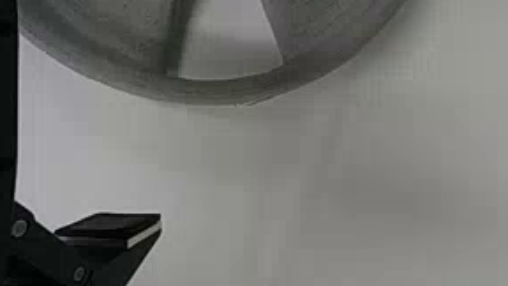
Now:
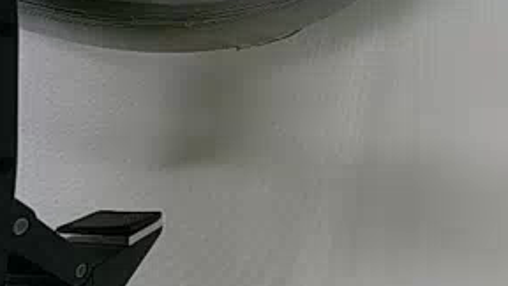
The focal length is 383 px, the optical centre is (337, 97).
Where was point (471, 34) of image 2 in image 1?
[401, 99]
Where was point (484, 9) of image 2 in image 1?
[413, 83]
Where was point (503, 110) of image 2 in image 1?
[419, 154]
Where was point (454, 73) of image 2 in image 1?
[385, 125]
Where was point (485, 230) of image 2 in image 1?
[396, 235]
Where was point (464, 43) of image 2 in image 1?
[395, 105]
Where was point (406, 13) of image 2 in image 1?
[356, 81]
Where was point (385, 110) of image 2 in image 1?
[334, 146]
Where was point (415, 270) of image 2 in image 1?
[343, 256]
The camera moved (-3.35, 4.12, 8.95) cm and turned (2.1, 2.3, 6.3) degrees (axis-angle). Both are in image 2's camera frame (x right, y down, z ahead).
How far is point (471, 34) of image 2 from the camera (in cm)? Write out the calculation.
Match in image 1: (401, 99)
Lens distortion: small
Without the rotation = (401, 99) rotated by (-2.1, -2.3, -6.3) degrees = (386, 107)
Disparity in x = 386 − 471 = -85 px
Pixels from centre = 386 − 337 = 49 px
Depth = (focal length × move right − pixels from centre × move ahead) / disparity = (383 × (-3.35) − 49 × 8.95) / (-85) = (-1283.05 − 438.55) / (-85) = -1721.6 / (-85) = 20.3 cm
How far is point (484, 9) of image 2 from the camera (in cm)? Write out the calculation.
Match in image 1: (413, 83)
Lens distortion: small
Without the rotation = (413, 83) rotated by (-2.1, -2.3, -6.3) degrees = (396, 90)
Disparity in x = 396 − 484 = -88 px
Pixels from centre = 396 − 337 = 59 px
Depth = (focal length × move right − pixels from centre × move ahead) / disparity = (383 × (-3.35) − 59 × 8.95) / (-88) = (-1283.05 − 528.05) / (-88) = -1811.1 / (-88) = 20.6 cm
